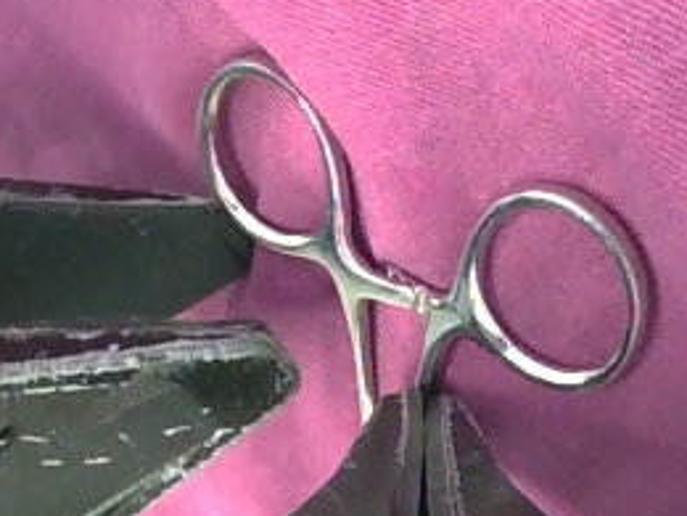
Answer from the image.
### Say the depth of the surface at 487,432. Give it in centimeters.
About 14.1 cm.

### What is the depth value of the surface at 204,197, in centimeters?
About 15.5 cm.

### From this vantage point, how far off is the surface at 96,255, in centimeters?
About 15.0 cm.

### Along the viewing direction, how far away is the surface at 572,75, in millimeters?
About 104 mm.

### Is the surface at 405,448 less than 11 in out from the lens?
Yep.

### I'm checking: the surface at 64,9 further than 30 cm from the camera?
Nope.

